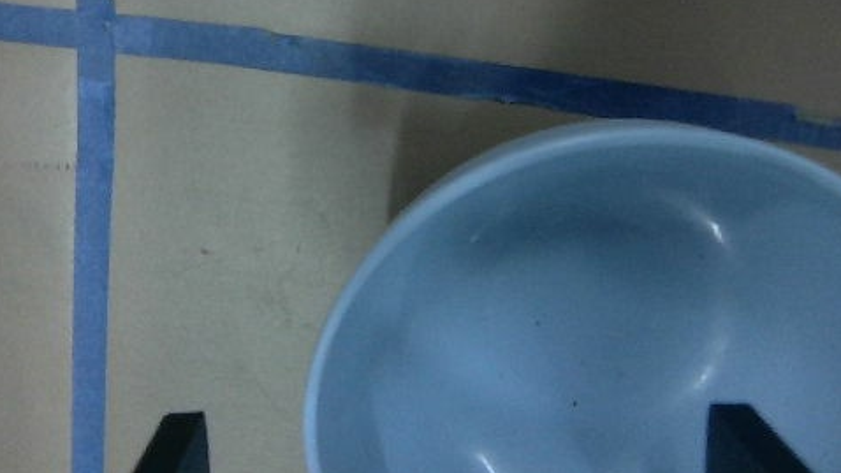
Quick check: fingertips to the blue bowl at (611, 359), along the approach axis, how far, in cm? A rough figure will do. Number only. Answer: 5
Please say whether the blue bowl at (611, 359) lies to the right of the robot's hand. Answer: Yes.
